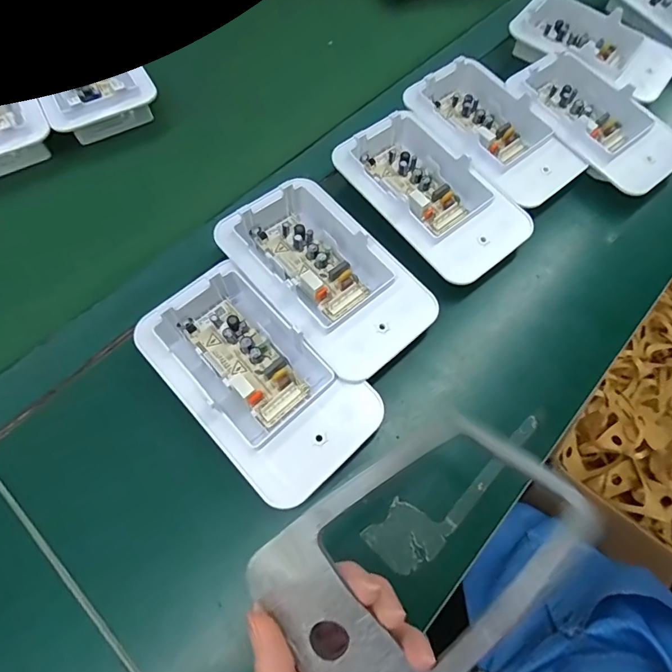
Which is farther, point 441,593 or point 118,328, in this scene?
point 118,328

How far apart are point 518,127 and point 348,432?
350mm

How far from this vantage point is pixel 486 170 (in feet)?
1.33

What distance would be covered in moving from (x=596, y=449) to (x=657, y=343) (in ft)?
0.84

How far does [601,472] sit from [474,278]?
1.640 ft

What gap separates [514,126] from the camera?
438 mm

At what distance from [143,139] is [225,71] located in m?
0.13

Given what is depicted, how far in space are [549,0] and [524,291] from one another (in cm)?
37.0

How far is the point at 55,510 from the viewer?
323mm

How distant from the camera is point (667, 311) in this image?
801 millimetres

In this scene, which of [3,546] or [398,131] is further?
[398,131]

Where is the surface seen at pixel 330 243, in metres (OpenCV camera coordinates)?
(-0.003, -0.078, 0.378)

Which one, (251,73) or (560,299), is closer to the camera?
(560,299)

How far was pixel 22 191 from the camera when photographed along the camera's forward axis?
0.47 m

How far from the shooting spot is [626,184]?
396 millimetres

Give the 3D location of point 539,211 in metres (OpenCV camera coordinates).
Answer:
(0.185, -0.113, 0.392)

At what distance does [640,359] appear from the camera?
2.478 feet

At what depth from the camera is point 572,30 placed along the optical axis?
0.49m

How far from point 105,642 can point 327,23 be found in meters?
0.63

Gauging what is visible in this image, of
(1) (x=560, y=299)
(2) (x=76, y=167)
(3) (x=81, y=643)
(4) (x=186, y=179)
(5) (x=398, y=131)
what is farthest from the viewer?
(4) (x=186, y=179)

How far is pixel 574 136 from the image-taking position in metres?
0.41

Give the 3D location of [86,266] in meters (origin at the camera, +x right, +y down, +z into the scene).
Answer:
(-0.267, -0.076, 0.502)

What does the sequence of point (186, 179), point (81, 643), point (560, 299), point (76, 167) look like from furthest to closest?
point (186, 179) → point (76, 167) → point (560, 299) → point (81, 643)
